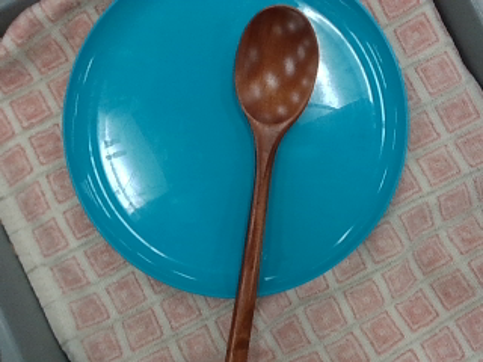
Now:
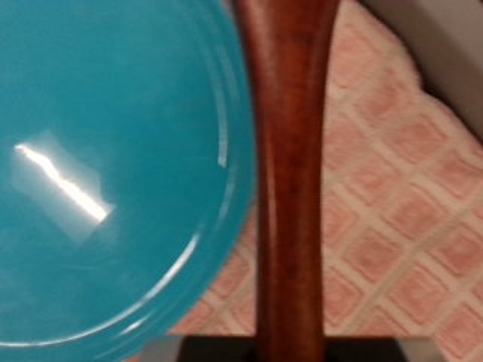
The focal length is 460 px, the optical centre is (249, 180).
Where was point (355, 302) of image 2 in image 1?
[429, 316]
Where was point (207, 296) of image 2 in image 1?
[327, 274]
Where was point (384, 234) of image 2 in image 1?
[465, 275]
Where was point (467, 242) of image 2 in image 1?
out of view
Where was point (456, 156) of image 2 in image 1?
out of view
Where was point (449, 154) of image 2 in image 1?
out of view
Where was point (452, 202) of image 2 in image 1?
out of view
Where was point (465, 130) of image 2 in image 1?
out of view
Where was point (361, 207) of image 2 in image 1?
[455, 251]
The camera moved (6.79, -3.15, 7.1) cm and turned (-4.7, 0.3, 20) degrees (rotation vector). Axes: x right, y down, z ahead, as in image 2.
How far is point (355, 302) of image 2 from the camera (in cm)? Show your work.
Match in image 1: (429, 316)
Lens distortion: small
Without the rotation = (429, 316) rotated by (4.7, -0.3, -20) degrees = (452, 209)
Shift in x = 452 − 355 = 97 px
Pixels from centre = 452 − 249 = 203 px
Depth = (focal length × move right − pixels from centre × move ahead) ÷ shift = (460 × 6.79 − 203 × 7.1) ÷ 97 = (3123.4 − 1441.3) ÷ 97 = 1682.1 ÷ 97 = 17.3 cm
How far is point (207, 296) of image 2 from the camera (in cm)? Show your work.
Match in image 1: (327, 274)
Lens distortion: small
Without the rotation = (327, 274) rotated by (4.7, -0.3, -20) degrees = (344, 205)
Shift in x = 344 − 207 = 137 px
Pixels from centre = 344 − 249 = 95 px
Depth = (focal length × move right − pixels from centre × move ahead) ÷ shift = (460 × 6.79 − 95 × 7.1) ÷ 137 = (3123.4 − 674.5) ÷ 137 = 2448.9 ÷ 137 = 17.9 cm
